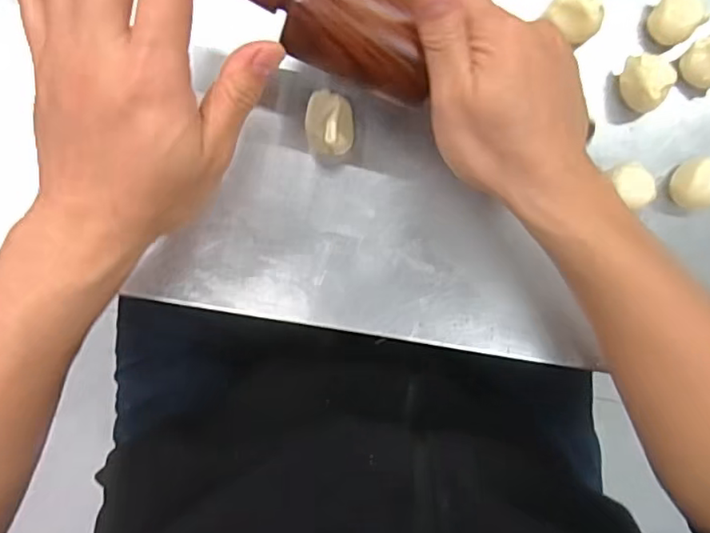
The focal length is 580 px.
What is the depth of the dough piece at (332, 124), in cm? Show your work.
Edge pixels: (327, 89), (327, 160)
True span ≈ 4.6 cm
Apparent span = 160 − 89 = 71 px
Depth = focal length × true span ÷ apparent span = 580 × 4.6 ÷ 71 = 37.6 cm
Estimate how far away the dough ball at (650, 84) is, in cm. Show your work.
Edge pixels: (643, 53), (643, 115)
True span ≈ 4.2 cm
Apparent span = 115 − 53 = 62 px
Depth = focal length × true span ÷ apparent span = 580 × 4.2 ÷ 62 = 39.3 cm
